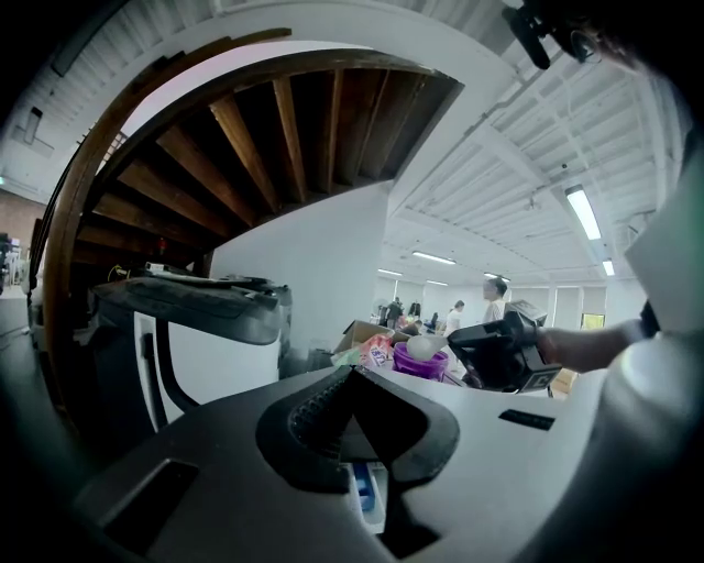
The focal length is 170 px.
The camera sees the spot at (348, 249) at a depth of 167.3 cm.
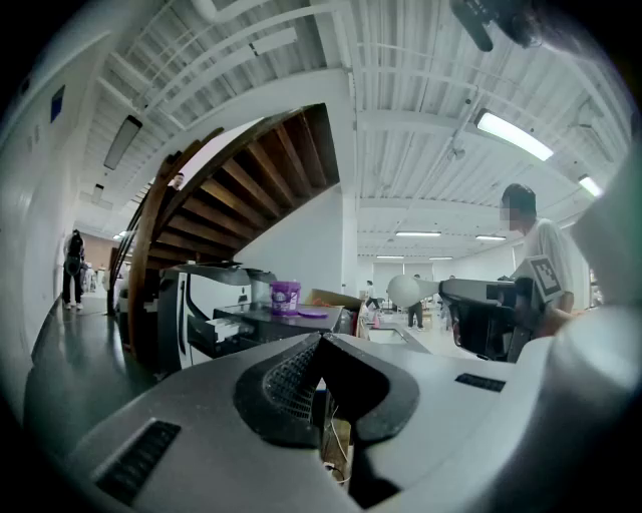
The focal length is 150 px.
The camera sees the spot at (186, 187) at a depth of 106.8 cm.
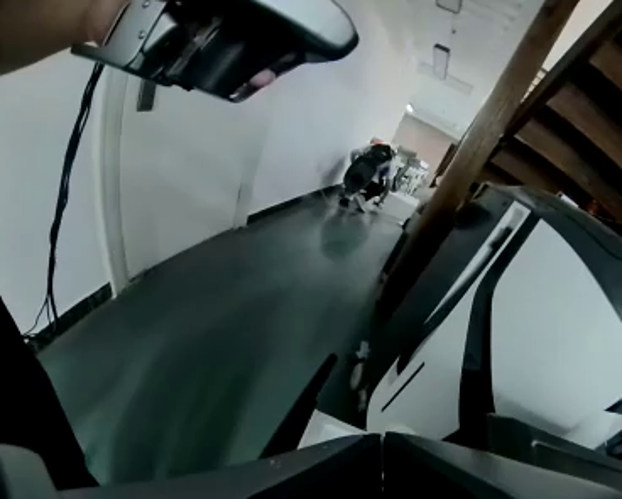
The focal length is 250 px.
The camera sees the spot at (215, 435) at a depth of 77.2 cm.
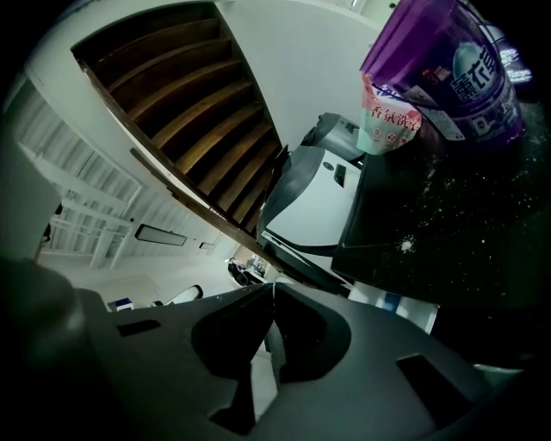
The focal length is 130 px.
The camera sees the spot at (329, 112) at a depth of 100.8 cm.
